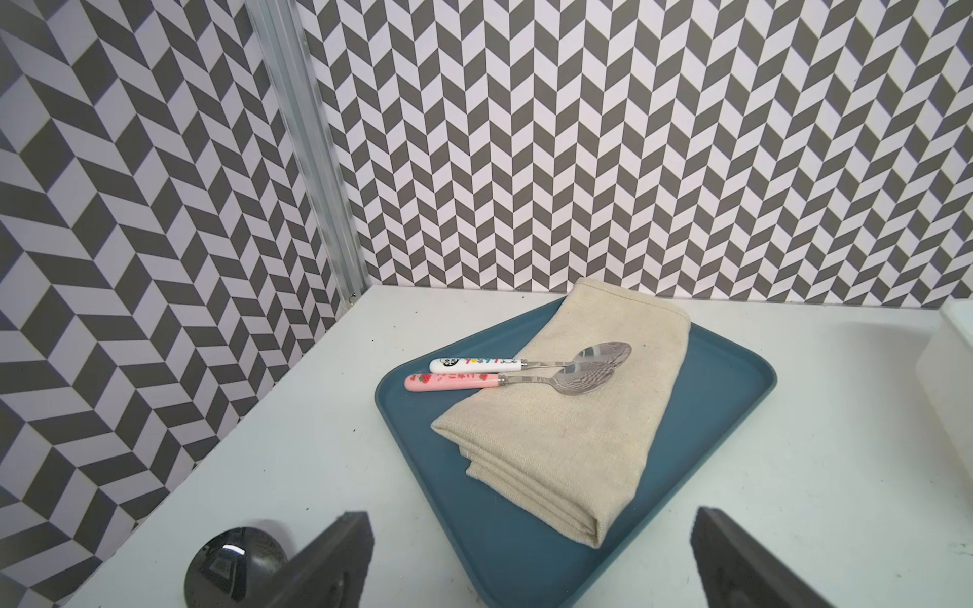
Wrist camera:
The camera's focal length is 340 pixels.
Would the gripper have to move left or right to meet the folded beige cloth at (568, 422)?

right

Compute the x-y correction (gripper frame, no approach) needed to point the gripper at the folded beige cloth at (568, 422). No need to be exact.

right by 5 cm, down by 10 cm

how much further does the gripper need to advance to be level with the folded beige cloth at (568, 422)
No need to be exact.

13 cm

